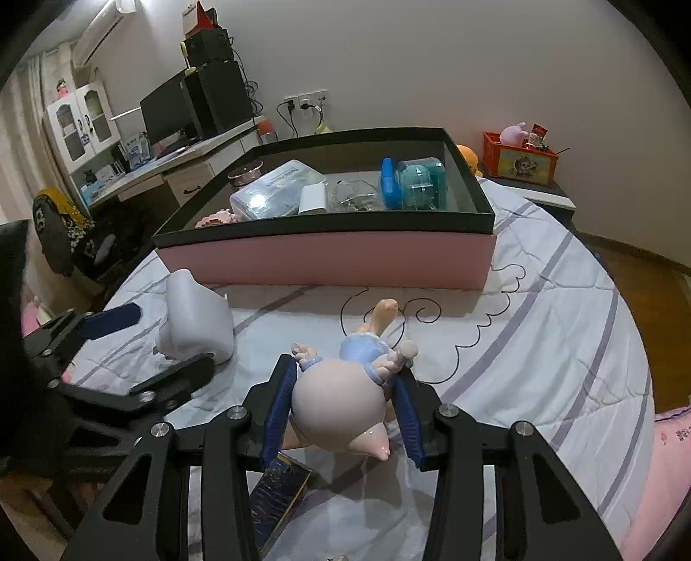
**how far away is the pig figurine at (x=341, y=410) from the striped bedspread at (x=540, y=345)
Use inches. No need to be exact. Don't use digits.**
five inches

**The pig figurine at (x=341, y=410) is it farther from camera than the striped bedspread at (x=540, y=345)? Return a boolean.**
false

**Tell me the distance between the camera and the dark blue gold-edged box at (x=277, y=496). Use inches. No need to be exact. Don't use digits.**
four inches

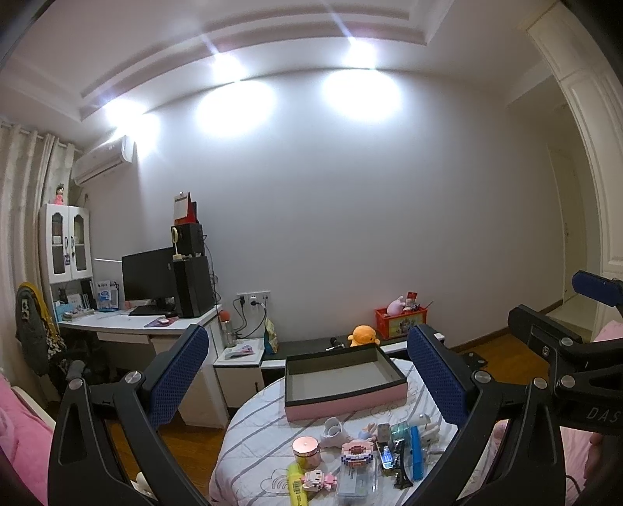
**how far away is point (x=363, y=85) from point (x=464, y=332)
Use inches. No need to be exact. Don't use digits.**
ninety inches

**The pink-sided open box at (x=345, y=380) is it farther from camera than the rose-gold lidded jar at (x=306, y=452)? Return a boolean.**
true

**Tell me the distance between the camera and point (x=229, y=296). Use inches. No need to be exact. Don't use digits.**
sixty-five inches

